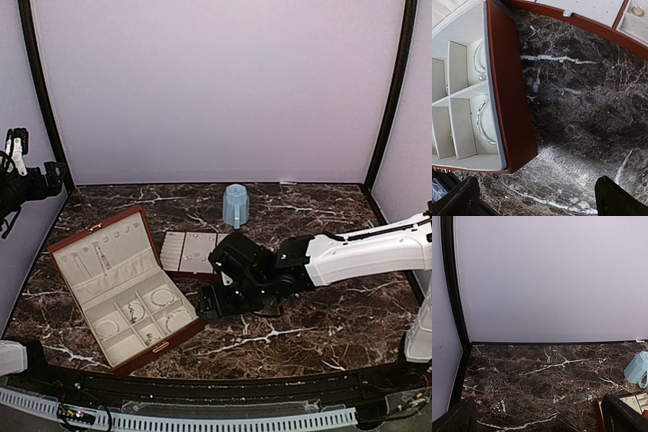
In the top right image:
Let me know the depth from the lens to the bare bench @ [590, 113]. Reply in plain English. It's 15.0cm away.
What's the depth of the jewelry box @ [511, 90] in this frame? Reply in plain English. Around 14.1cm.
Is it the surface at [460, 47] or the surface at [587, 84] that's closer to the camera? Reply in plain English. The surface at [587, 84] is closer.
